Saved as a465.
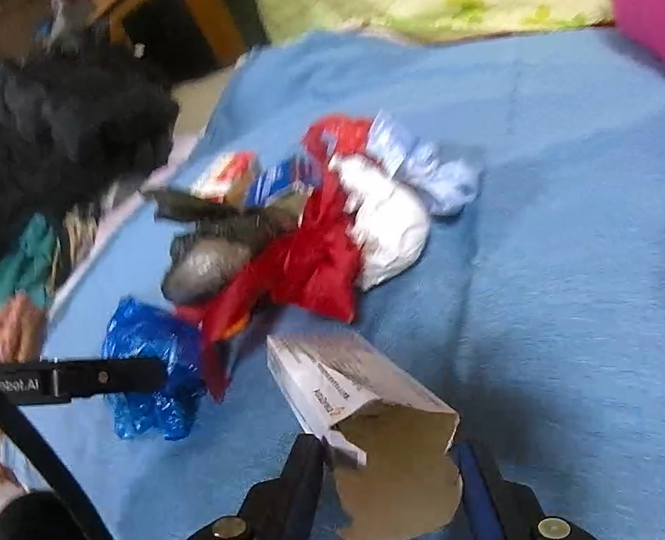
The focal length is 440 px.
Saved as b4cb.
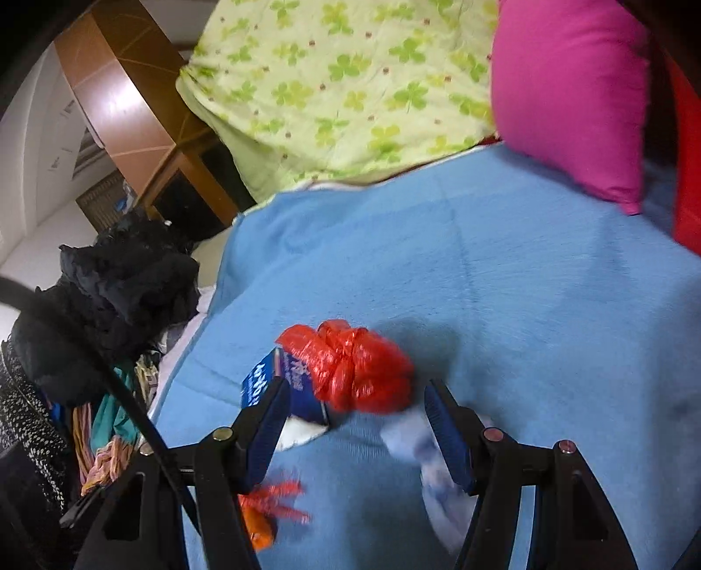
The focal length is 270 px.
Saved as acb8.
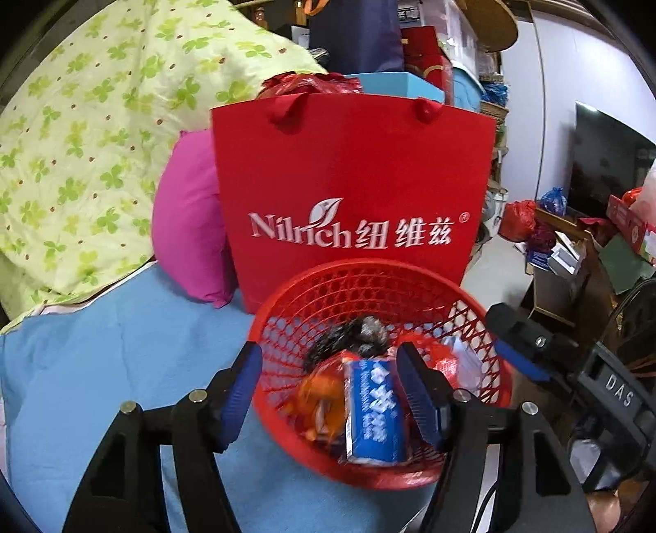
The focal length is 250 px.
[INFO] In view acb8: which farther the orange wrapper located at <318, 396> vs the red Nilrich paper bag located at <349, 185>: the red Nilrich paper bag
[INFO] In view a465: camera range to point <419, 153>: 26.4 centimetres
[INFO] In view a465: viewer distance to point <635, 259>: 19.6 centimetres
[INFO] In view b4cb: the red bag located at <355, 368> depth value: 17.0 centimetres
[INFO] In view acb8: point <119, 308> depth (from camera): 45.8 centimetres
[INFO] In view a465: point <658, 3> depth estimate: 29.9 centimetres
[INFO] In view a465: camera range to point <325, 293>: 22.2 centimetres
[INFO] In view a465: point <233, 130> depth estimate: 71.0 centimetres
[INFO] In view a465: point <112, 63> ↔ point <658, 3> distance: 109.3 centimetres
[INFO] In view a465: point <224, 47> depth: 103.3 centimetres
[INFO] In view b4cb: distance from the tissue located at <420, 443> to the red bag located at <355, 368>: 6.5 centimetres
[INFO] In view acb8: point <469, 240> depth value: 30.4 centimetres
